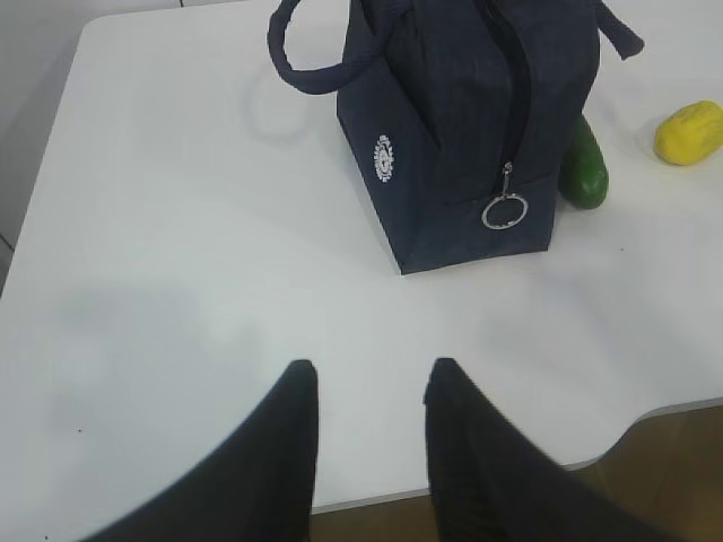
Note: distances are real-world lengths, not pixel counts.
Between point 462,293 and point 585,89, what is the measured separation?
0.17 metres

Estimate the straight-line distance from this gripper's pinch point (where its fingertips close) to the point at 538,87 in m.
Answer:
0.26

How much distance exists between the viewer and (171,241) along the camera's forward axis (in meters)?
0.48

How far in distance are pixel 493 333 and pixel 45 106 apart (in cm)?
63.1

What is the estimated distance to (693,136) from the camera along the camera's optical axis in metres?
0.49

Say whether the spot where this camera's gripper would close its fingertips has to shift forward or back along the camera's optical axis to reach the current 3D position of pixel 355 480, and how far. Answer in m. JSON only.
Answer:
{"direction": "forward", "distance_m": 0.237}

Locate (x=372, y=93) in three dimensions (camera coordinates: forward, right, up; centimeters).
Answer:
(43.9, 0.8, 12.6)

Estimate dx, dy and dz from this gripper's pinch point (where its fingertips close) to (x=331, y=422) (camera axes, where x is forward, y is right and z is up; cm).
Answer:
(26.0, -2.3, -8.5)

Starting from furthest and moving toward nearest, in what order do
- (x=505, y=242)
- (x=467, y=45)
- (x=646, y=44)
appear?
(x=646, y=44) → (x=505, y=242) → (x=467, y=45)

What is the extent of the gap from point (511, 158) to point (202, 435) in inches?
10.84

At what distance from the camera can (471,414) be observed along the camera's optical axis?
92 millimetres

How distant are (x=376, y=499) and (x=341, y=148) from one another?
324mm

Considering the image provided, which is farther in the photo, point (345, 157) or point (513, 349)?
point (345, 157)

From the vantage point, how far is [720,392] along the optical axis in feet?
1.25

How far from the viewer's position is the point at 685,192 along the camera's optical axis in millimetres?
490

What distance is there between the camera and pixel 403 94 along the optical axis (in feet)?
1.25

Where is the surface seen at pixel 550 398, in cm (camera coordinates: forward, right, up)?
(38.4, 13.0, -10.0)

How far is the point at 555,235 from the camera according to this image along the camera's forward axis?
46.8 cm

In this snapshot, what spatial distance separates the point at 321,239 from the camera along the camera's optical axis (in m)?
0.48

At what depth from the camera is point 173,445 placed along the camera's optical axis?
1.235ft

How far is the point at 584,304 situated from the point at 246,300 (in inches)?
10.34

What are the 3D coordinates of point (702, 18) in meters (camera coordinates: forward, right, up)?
(0.645, 0.392, 0.270)

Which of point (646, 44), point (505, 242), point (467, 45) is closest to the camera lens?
point (467, 45)

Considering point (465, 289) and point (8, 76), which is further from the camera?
point (8, 76)

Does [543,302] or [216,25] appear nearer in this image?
[543,302]

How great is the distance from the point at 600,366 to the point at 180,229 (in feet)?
1.17

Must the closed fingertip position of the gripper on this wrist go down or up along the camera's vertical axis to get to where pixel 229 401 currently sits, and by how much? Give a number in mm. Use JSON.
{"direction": "down", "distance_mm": 73}
